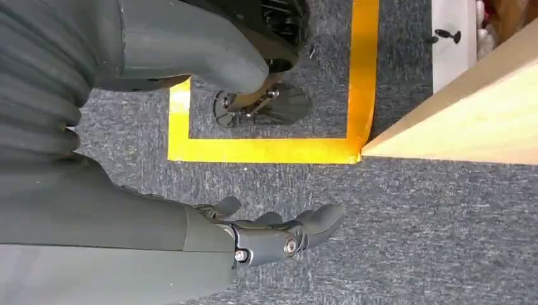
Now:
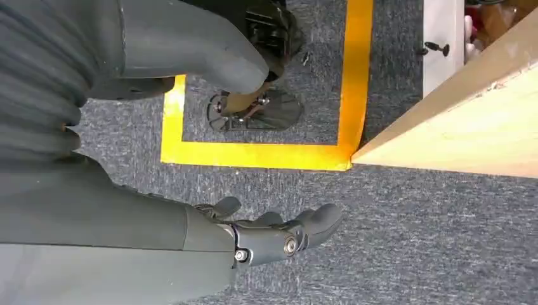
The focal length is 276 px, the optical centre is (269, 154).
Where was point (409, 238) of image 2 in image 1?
[422, 230]
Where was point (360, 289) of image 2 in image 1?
[373, 282]
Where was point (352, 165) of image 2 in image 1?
[362, 158]
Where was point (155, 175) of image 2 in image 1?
[163, 173]
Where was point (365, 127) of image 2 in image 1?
[374, 119]
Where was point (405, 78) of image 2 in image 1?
[414, 68]
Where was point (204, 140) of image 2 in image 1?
[211, 137]
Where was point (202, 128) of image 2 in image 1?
[209, 124]
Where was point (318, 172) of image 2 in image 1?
[328, 166]
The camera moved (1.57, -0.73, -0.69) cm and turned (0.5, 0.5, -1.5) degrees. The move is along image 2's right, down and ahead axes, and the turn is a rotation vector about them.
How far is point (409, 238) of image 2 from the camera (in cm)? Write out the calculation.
Match in image 1: (422, 230)
Lens distortion: small
Without the rotation = (422, 230) rotated by (-0.5, -0.5, 1.5) degrees = (417, 236)
Parallax in x = 417 - 409 = 8 px, too small to triangulate
Estimated depth: about 65.0 cm
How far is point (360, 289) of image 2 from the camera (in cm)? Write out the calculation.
Match in image 1: (373, 282)
Lens distortion: small
Without the rotation = (373, 282) rotated by (-0.5, -0.5, 1.5) degrees = (367, 287)
Parallax in x = 367 - 360 = 7 px, too small to triangulate
Estimated depth: about 66.9 cm
